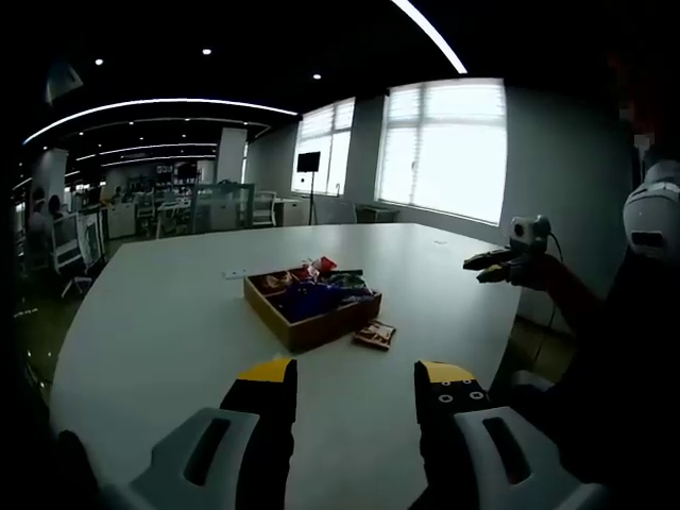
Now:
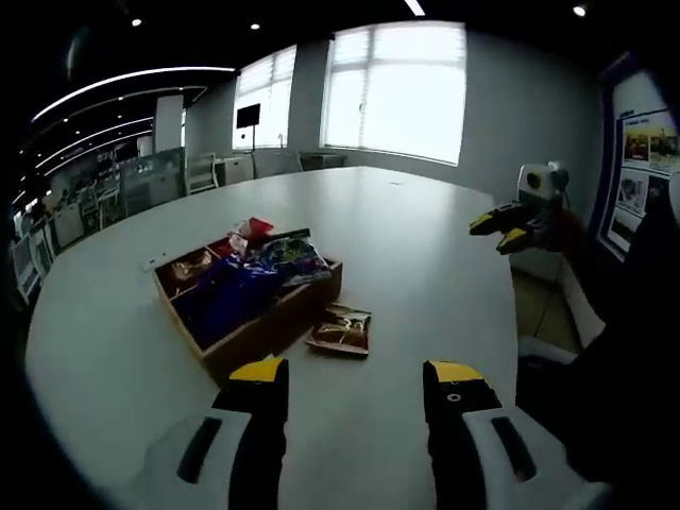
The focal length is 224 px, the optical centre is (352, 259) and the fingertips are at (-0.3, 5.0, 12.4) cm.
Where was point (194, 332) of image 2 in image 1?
[284, 313]
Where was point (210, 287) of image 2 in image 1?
[296, 293]
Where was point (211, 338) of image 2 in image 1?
[297, 318]
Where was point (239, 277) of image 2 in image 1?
[319, 288]
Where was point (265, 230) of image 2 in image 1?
[331, 266]
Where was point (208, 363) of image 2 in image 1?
[291, 333]
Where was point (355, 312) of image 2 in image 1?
[385, 326]
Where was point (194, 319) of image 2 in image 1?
[285, 307]
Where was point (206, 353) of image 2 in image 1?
[293, 325]
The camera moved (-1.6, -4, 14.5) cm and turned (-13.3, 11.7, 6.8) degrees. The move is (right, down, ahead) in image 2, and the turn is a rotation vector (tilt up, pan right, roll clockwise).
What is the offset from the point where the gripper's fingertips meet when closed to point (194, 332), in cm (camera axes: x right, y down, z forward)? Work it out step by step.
In image 1: (284, 313)
Lens distortion: too large to triangulate
Depth by eye ≈ 16.0 cm
Right of the camera ≈ -14.5 cm
Down from the camera ≈ 6.7 cm
Offset = (right, down, depth) − fingertips = (-14.5, 6.7, 16.0) − (-0.3, 5.0, 12.4) = (-14.2, 1.7, 3.6) cm
Between the fingers? no
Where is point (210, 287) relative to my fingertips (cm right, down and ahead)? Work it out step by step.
In image 1: (296, 293)
Lens distortion: too large to triangulate
Depth by eye ≈ 18.9 cm
Right of the camera ≈ -14.1 cm
Down from the camera ≈ 2.8 cm
Offset = (right, down, depth) − fingertips = (-14.1, 2.8, 18.9) − (-0.3, 5.0, 12.4) = (-13.8, -2.2, 6.5) cm
Between the fingers? no
